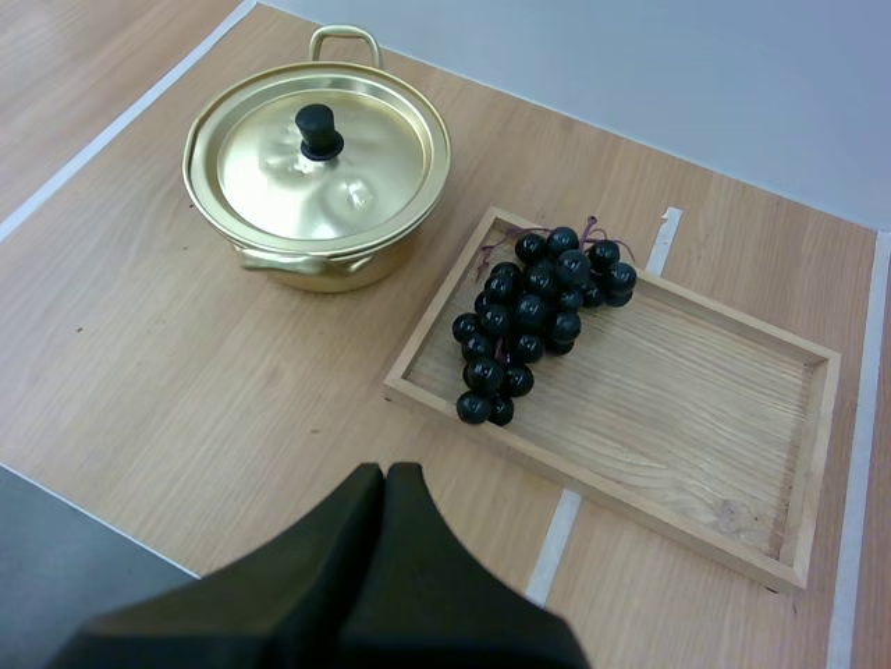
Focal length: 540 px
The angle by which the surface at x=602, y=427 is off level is 0°.
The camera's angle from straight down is 28°.
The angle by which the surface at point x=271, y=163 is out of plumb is 84°.
